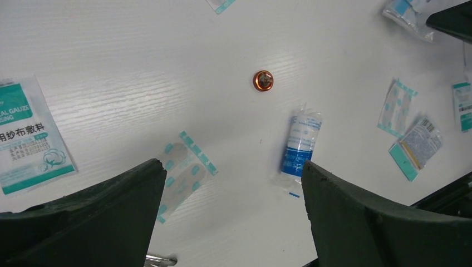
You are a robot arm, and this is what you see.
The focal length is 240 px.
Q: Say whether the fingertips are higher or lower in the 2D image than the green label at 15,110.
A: lower
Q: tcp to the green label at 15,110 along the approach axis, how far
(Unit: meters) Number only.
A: 0.072
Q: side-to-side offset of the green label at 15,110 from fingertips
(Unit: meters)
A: left 0.201
